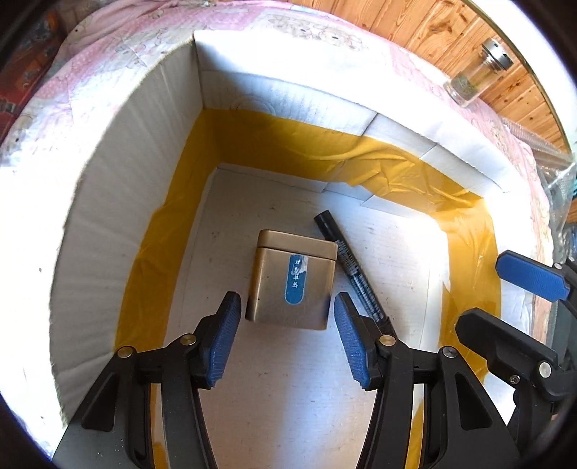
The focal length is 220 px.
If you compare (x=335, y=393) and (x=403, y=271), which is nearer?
(x=335, y=393)

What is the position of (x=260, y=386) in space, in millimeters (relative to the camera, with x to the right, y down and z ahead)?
(-20, 114, 145)

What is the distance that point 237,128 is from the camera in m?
0.119

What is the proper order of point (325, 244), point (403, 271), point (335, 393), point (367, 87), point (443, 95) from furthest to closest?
1. point (443, 95)
2. point (403, 271)
3. point (335, 393)
4. point (325, 244)
5. point (367, 87)

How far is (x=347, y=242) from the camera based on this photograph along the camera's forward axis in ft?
0.585

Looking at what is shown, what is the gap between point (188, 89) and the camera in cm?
8.1

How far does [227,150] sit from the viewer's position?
5.63 inches

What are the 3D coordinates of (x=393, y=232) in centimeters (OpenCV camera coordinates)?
(9.9, -0.7, 18.8)

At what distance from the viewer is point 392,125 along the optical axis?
3.76 inches

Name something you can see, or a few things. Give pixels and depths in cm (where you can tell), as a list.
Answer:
- white cardboard box [108,224]: 5.6 cm
- blue label [292,281]: 11.9 cm
- black marker [352,267]: 16.9 cm
- metal lid [497,54]

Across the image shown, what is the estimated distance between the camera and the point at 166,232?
0.107 meters

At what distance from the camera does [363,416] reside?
15.0 centimetres

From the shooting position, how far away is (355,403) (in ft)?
0.500

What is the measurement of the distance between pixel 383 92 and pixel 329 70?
2.6 centimetres

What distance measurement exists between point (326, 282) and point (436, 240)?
0.463ft

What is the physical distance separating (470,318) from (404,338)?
0.418ft

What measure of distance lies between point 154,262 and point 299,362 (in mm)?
126

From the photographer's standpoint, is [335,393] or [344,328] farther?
[335,393]
